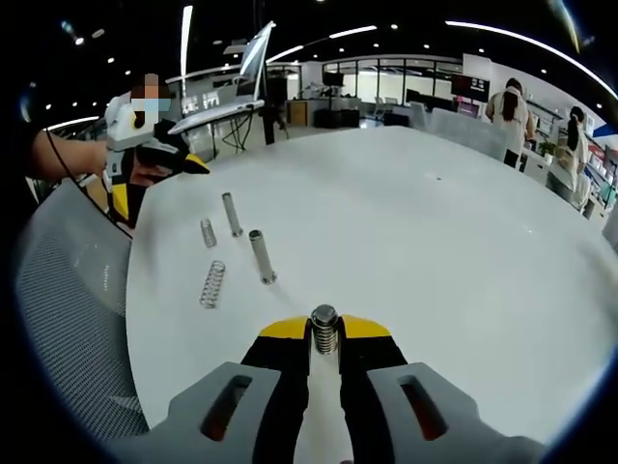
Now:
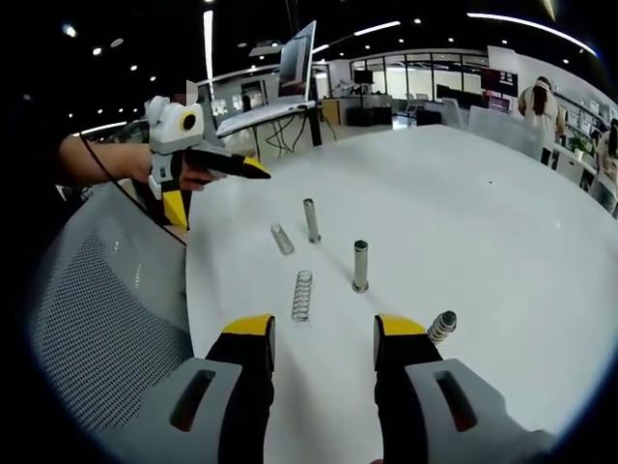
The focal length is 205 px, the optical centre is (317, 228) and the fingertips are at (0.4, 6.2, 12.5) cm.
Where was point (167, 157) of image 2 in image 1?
[119, 153]
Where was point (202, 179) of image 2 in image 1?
[152, 174]
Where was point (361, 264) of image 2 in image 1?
[259, 253]
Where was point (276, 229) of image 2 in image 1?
[205, 224]
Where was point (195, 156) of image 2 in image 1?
[145, 153]
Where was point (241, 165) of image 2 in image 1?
[184, 161]
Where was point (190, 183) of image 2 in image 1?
[142, 178]
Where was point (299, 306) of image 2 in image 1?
[208, 293]
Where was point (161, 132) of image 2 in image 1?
[116, 131]
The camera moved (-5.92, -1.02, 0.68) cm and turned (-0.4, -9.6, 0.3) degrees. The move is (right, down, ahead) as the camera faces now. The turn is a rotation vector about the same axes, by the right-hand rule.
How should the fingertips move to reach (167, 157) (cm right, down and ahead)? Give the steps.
Match in image 1: (119, 153)
Lens distortion: too large to triangulate
Depth: about 18.2 cm
Right of the camera: about -17.6 cm
Down from the camera: about -8.3 cm
From the fingertips = (right, down, depth) - fingertips = (-17.6, -8.3, 18.2) - (0.4, 6.2, 12.5) = (-18.0, -14.5, 5.7) cm
Between the fingers? no
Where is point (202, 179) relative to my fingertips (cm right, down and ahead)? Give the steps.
Match in image 1: (152, 174)
Lens distortion: too large to triangulate
Depth: about 25.1 cm
Right of the camera: about -16.3 cm
Down from the camera: about -6.9 cm
From the fingertips = (right, down, depth) - fingertips = (-16.3, -6.9, 25.1) - (0.4, 6.2, 12.5) = (-16.7, -13.1, 12.6) cm
Between the fingers? no
